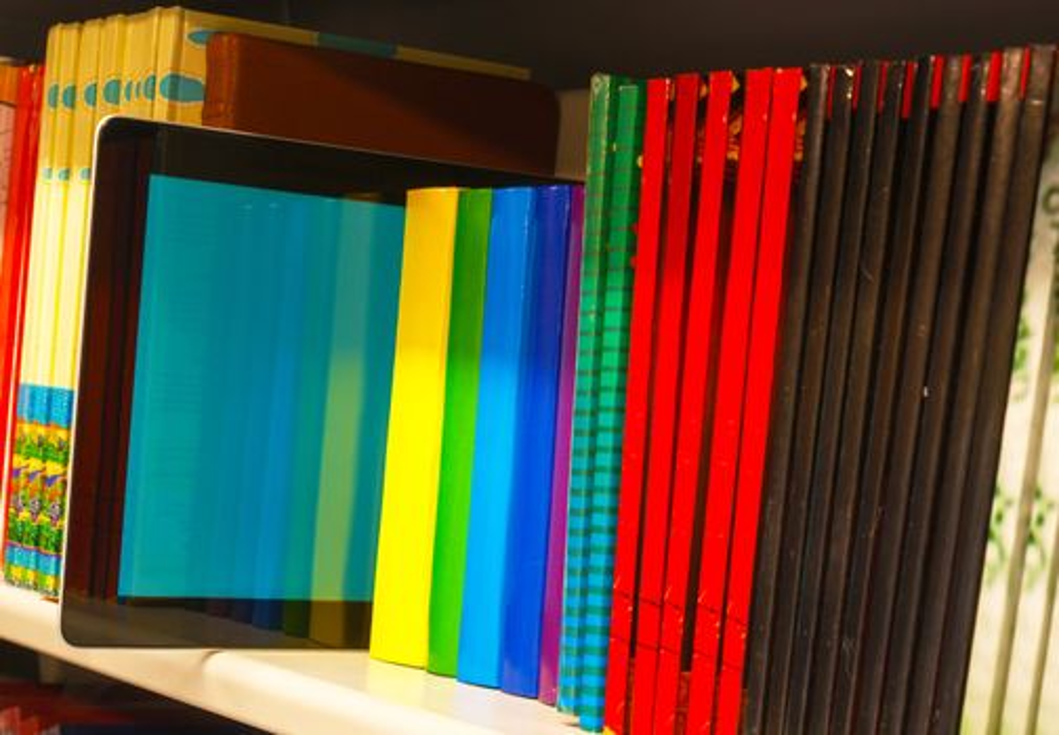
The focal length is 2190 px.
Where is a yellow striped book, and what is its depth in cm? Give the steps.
Position in the image: (417, 433)
Opposite edges: (396, 660), (433, 190)
Apparent size = sqrt((433 - 396)**2 + (660 - 190)**2) = 471 px
Physical size ~ 17.2 cm
Distance = focal length * physical size / apparent size = 2190 * 17.2 / 471 = 80.0 cm
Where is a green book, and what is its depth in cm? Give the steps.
Position in the image: (589, 383)
Opposite edges: (564, 710), (601, 74)
Apparent size = sqrt((601 - 564)**2 + (710 - 74)**2) = 637 px
Physical size ~ 21.5 cm
Distance = focal length * physical size / apparent size = 2190 * 21.5 / 637 = 73.9 cm
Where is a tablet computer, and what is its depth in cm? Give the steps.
Position in the image: (234, 387)
Opposite edges: (200, 643), (272, 139)
Apparent size = sqrt((272 - 200)**2 + (643 - 139)**2) = 509 px
Physical size ~ 18.9 cm
Distance = focal length * physical size / apparent size = 2190 * 18.9 / 509 = 81.3 cm
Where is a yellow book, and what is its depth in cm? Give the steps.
Position in the image: (51, 292)
Opposite edges: (34, 586), (72, 24)
Apparent size = sqrt((72 - 34)**2 + (586 - 24)**2) = 563 px
Physical size ~ 23.1 cm
Distance = focal length * physical size / apparent size = 2190 * 23.1 / 563 = 89.9 cm
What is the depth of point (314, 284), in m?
0.82
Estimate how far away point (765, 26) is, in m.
0.90
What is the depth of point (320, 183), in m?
0.81
